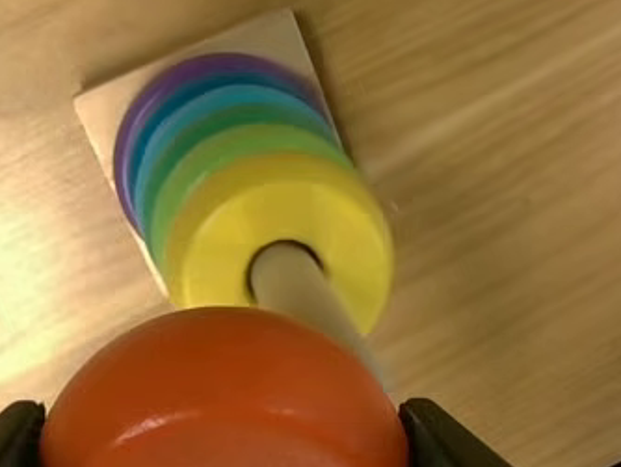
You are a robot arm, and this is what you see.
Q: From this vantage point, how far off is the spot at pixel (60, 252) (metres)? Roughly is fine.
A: 0.28 m
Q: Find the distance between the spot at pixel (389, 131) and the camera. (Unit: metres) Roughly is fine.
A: 0.29 m
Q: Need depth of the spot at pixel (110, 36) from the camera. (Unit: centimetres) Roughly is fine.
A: 26 cm
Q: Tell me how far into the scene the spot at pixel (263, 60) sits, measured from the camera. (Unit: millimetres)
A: 249 mm
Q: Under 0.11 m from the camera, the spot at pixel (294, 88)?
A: nope
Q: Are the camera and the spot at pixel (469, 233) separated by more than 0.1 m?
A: yep
